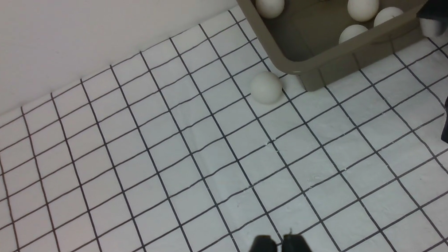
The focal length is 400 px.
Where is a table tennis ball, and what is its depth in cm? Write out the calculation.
Pixel: (266, 82)
Endpoints: (266, 71), (266, 104)
Span in pixels = 104 - 71 = 33 px
Physical span: about 4.0 cm
Distance from the camera = focal length * physical span / span in pixels = 400 * 4.0 / 33 = 48.5 cm
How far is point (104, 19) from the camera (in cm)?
53.2
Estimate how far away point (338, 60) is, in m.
0.451
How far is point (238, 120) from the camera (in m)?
0.507
